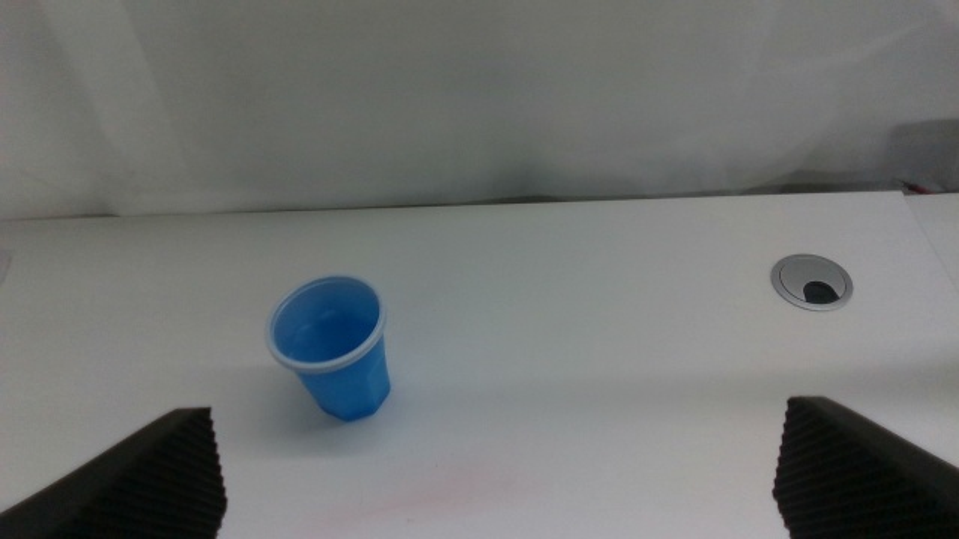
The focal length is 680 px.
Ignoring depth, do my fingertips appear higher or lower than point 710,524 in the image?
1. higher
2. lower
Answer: 1
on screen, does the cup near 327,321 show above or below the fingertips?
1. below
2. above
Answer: 2
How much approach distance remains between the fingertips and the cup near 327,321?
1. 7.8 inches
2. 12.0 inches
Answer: 2
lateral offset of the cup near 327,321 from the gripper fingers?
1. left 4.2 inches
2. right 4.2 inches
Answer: 1
